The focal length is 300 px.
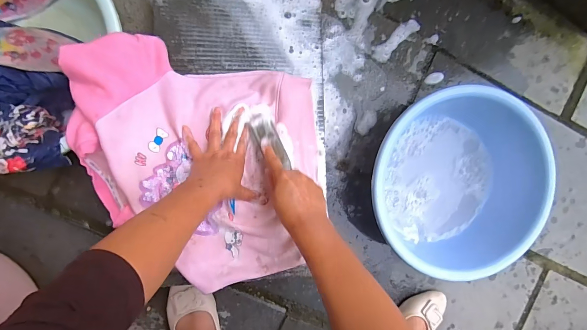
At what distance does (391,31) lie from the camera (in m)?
0.662

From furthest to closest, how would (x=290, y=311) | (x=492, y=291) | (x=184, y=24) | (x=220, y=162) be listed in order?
1. (x=492, y=291)
2. (x=290, y=311)
3. (x=184, y=24)
4. (x=220, y=162)

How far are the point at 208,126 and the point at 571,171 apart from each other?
0.841m

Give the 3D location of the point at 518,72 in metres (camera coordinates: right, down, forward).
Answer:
(0.516, -0.211, 0.717)

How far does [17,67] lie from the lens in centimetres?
46.2

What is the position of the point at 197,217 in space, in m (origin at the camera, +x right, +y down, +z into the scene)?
(-0.121, 0.066, 0.377)

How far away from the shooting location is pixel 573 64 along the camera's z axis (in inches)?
29.28

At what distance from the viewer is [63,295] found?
0.220 metres

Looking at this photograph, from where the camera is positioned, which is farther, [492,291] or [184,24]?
[492,291]

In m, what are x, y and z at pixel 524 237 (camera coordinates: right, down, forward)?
(0.450, 0.143, 0.597)

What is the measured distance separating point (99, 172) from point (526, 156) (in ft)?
2.568

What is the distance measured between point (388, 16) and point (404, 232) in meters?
0.457

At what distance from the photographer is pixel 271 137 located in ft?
1.703

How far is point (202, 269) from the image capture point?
0.481 m

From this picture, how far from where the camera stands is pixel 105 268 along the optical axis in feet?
0.819

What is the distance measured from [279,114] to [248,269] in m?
0.273

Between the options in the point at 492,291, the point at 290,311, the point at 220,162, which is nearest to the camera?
the point at 220,162

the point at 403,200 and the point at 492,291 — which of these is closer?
the point at 403,200

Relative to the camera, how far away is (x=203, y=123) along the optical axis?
52.9 cm

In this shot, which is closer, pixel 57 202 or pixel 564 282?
pixel 57 202

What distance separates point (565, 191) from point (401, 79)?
494mm

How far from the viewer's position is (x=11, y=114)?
0.435 metres

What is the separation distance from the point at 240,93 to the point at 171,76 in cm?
11.7
